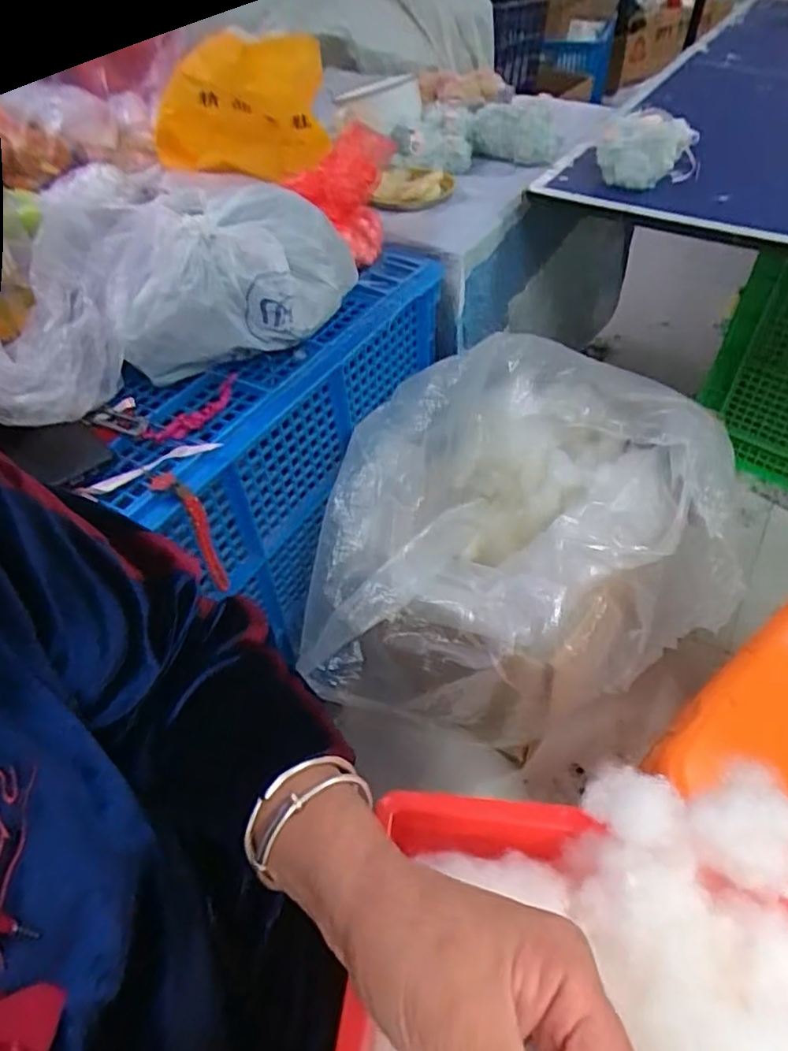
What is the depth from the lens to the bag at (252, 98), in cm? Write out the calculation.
Opposite edges: (154, 140), (330, 140)
Real span across the line of sight ~ 22.1 cm
Apparent span = 330 - 154 = 176 px
Focal length ~ 630 px
Depth = focal length * real span / apparent span = 630 * 22.1 / 176 = 79.1 cm
